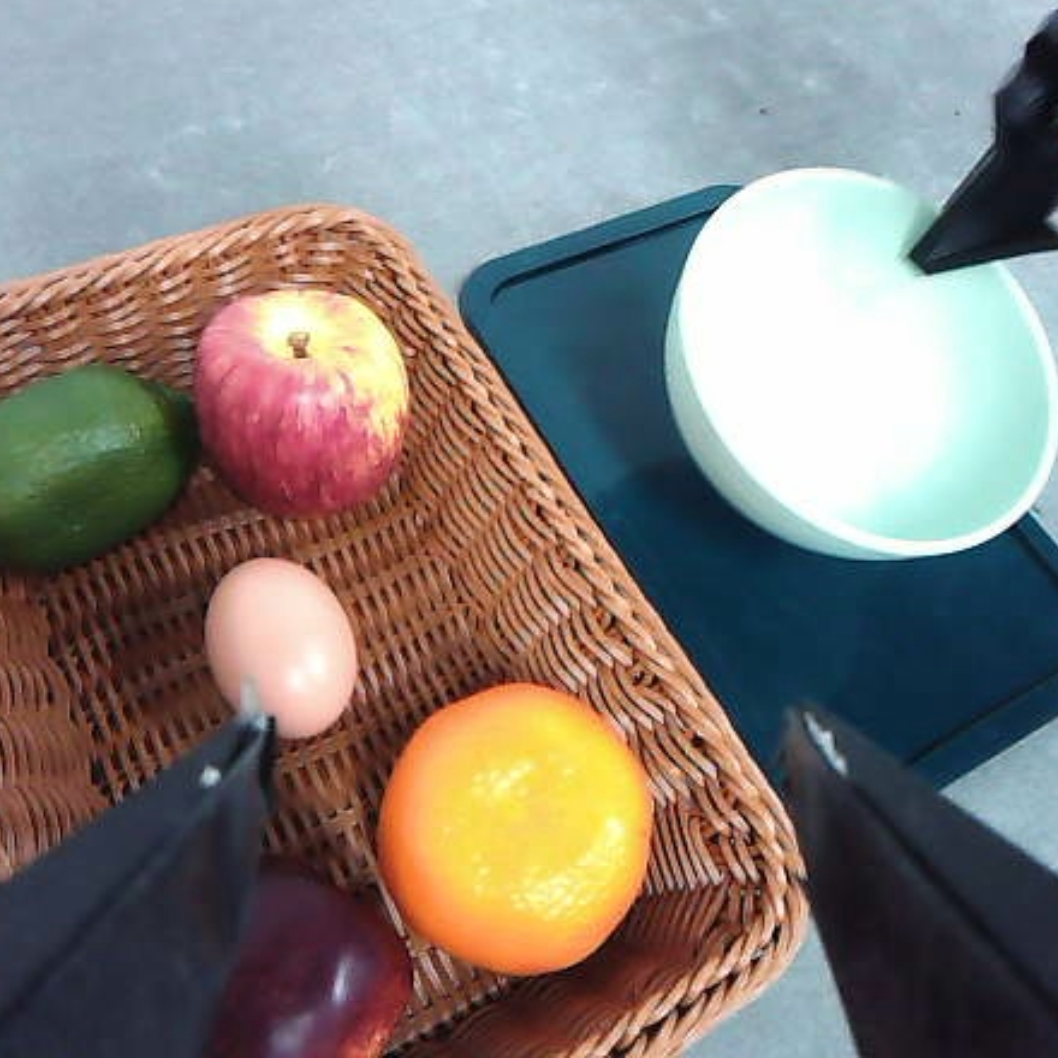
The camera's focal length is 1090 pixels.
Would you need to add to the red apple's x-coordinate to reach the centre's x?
yes
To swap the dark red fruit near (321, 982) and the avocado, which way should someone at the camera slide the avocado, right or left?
right
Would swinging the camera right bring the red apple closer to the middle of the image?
no
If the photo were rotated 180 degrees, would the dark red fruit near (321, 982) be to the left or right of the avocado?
left
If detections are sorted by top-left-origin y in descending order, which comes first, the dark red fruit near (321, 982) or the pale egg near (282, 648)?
the dark red fruit
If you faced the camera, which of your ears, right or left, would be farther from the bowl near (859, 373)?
right
